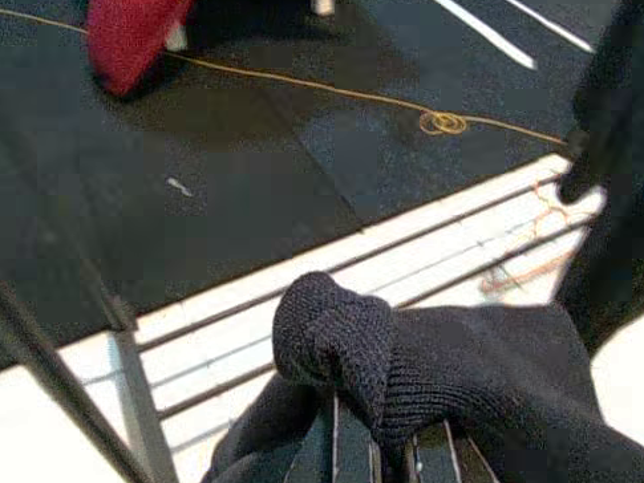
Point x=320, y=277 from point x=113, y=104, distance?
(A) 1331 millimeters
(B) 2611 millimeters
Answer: A
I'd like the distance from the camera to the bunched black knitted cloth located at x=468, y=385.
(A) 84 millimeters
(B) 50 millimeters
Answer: A
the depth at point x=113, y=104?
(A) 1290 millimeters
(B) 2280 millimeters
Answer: A
